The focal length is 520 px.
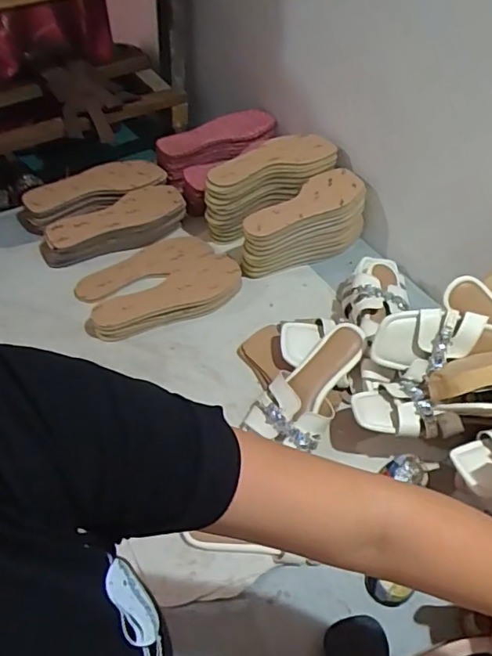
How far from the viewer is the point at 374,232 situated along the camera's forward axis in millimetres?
914

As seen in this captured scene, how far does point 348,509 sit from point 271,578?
31.8 cm

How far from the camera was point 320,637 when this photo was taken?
1.790 ft

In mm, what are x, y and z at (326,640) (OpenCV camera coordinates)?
(83, 322, 538)

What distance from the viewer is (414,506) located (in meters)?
0.318

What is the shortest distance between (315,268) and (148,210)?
0.303 m

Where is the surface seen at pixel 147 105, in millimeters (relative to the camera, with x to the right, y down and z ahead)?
(-203, -461, 1082)

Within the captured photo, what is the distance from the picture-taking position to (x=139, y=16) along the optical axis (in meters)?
1.061

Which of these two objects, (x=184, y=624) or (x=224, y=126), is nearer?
(x=184, y=624)

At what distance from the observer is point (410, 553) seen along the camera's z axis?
1.023ft

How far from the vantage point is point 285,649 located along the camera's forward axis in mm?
539

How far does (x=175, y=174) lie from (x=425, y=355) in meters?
0.557

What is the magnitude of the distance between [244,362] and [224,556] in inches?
10.79

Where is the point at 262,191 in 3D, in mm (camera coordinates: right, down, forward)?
(26, -222, 851)

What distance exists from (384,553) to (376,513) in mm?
28

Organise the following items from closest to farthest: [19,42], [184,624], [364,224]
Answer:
[184,624] → [364,224] → [19,42]

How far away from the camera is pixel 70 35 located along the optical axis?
1.141 metres

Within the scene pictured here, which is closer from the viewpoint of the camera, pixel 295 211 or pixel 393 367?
pixel 393 367

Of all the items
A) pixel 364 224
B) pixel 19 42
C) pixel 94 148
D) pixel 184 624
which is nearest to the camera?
pixel 184 624

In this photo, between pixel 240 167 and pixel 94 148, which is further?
pixel 94 148

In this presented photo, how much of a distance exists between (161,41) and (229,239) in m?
0.544

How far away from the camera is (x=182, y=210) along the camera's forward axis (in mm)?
909

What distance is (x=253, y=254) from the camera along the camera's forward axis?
0.813m
